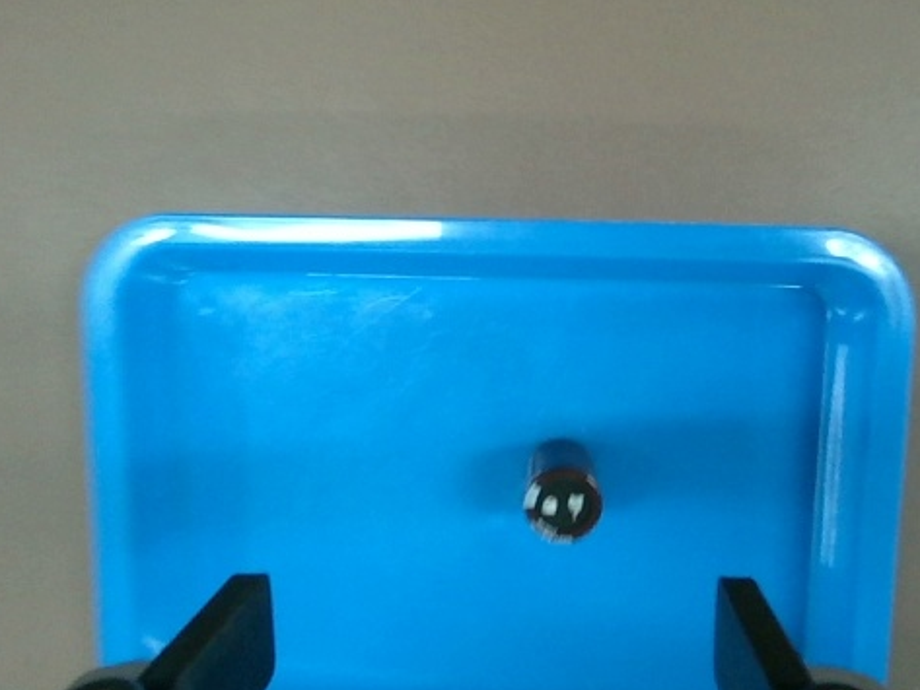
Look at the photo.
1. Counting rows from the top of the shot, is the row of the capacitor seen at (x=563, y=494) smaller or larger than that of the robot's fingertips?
smaller
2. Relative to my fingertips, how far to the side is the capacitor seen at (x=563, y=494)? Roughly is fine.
right 0.02 meters
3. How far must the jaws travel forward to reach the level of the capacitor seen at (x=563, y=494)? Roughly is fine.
0.12 meters
